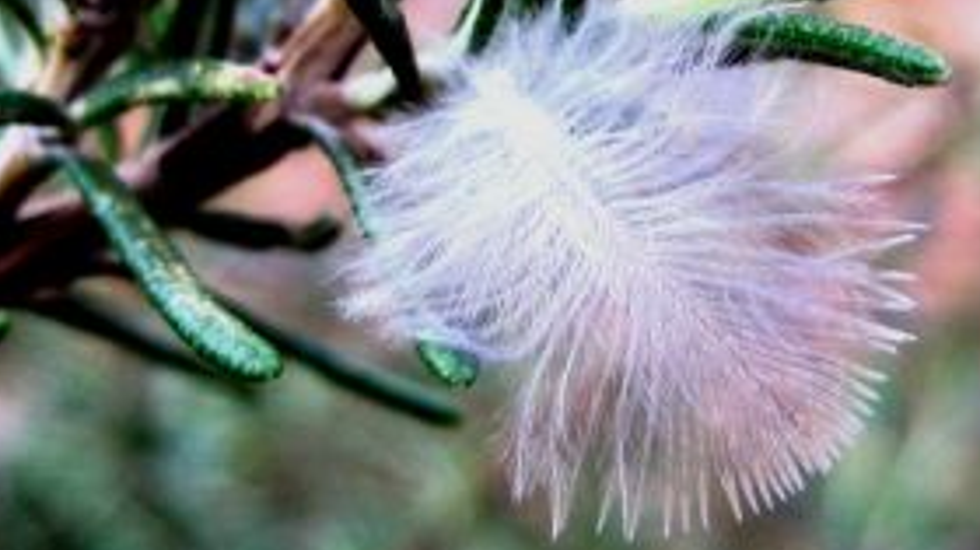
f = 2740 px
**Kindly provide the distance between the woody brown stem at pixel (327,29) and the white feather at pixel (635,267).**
0.8 inches.

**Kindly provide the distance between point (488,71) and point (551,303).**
0.5 inches.

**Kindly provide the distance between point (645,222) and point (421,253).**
0.5 inches.

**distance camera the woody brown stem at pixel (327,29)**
5.6 inches.

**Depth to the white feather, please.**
5.2 inches.

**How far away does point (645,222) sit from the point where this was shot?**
5.3 inches.

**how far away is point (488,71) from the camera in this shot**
5.3 inches.

